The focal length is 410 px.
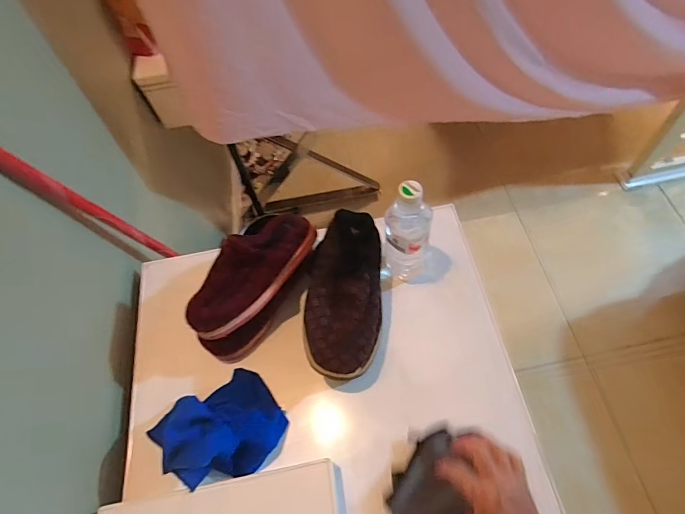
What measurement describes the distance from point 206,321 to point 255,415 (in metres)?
0.157

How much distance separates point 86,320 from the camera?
0.641 m

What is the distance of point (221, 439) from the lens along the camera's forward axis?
56.8cm

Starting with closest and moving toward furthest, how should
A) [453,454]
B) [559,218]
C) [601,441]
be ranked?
1. [453,454]
2. [601,441]
3. [559,218]

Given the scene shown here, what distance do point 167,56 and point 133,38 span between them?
0.327m

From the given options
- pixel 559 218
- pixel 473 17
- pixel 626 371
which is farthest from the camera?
pixel 559 218

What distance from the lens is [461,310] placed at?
670 millimetres

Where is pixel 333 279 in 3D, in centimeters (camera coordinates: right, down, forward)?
(-1.1, 3.4, 63.2)

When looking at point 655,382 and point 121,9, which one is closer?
point 121,9

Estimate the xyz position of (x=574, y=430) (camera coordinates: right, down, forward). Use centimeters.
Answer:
(72.4, 54.1, 123.6)

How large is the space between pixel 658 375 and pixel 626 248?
16.94 inches

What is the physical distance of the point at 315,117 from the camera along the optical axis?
36.08 inches

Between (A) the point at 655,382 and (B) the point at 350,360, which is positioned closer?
(B) the point at 350,360

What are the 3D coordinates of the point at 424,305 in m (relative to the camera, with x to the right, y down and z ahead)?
(0.140, 0.083, 0.690)

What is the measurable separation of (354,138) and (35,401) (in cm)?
151.3

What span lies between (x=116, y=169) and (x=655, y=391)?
1617 mm

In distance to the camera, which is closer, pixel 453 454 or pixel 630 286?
pixel 453 454

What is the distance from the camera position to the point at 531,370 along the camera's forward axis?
133.7 centimetres

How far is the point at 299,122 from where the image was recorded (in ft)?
3.000

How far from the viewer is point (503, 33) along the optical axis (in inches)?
38.41

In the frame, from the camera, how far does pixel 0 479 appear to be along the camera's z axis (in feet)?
1.508

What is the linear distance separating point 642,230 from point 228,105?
145.7cm

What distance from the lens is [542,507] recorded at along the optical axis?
1.751 ft
